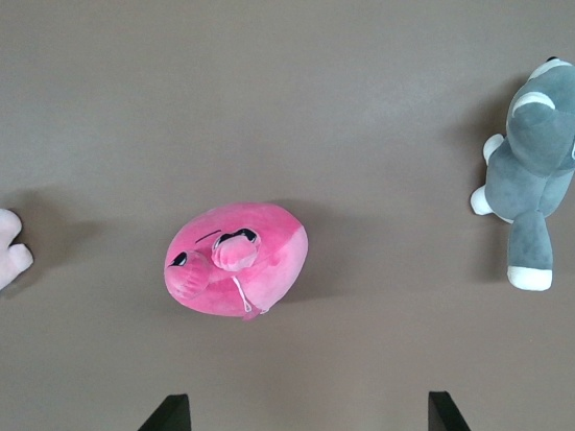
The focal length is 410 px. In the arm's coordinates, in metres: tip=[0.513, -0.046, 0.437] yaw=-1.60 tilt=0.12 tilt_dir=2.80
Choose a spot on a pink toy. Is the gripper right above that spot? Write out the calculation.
Pink toy: at (235, 260)
Where the gripper would land: (336, 224)
Error right in the image ~ -0.100 m
Error up in the image ~ -0.007 m
Image right, in the arm's axes = (cos(yaw), sin(yaw)) = (cos(-1.60), sin(-1.60)) = (-0.029, -1.000)
Image up, in the arm's axes = (-sin(yaw), cos(yaw)) = (1.000, -0.029)
Move = error right * image right + error up * image up = -0.100 * (-0.029, -1.000) + (-0.007) * (1.000, -0.029) = (-0.004, 0.100) m
Target = tip + move = (0.513, -0.046) + (-0.004, 0.100) = (0.509, 0.054) m
Length of the move = sqrt((-0.004)**2 + 0.100**2) = 0.100 m
Lined up (within 0.02 m)? 0.100 >= 0.02, so no
